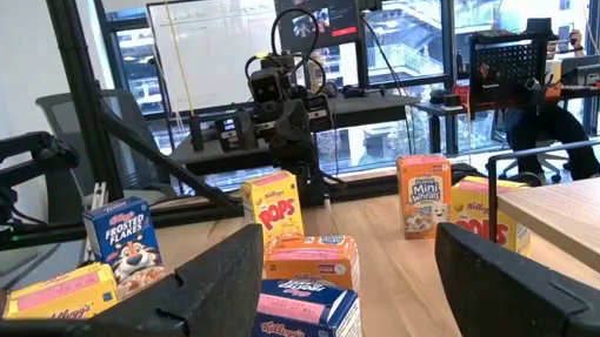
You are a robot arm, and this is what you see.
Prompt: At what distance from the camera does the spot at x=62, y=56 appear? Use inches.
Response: Looks like 26.9in.

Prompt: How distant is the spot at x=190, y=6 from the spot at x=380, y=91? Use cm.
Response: roughly 237.0cm

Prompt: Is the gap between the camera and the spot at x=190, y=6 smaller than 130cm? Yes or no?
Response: no

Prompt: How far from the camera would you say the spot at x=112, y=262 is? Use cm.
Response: I'd say 50.9cm.

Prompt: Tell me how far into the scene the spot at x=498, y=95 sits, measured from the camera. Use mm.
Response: Maybe 2235mm.

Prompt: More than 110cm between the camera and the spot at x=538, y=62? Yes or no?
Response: yes

